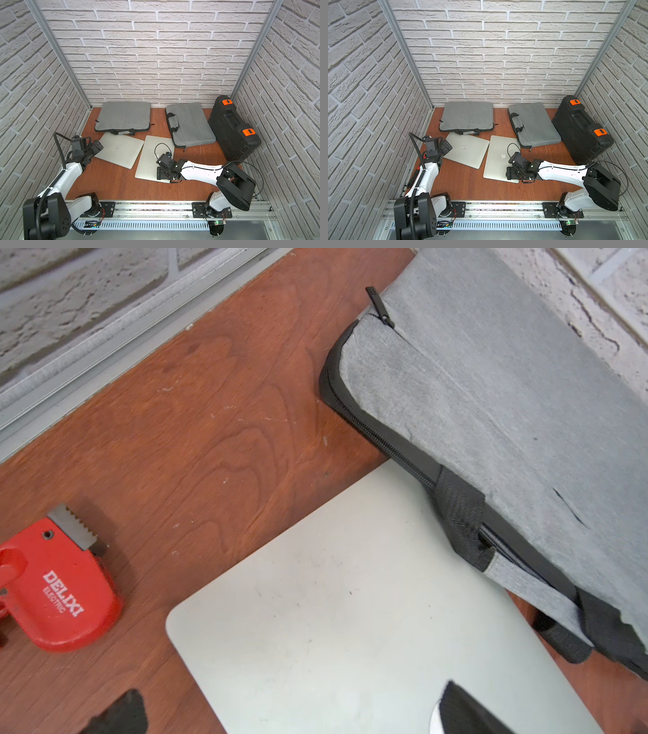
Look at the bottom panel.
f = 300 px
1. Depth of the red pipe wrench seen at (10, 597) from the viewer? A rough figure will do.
14 cm
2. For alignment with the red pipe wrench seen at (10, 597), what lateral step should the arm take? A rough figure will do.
left by 13 cm
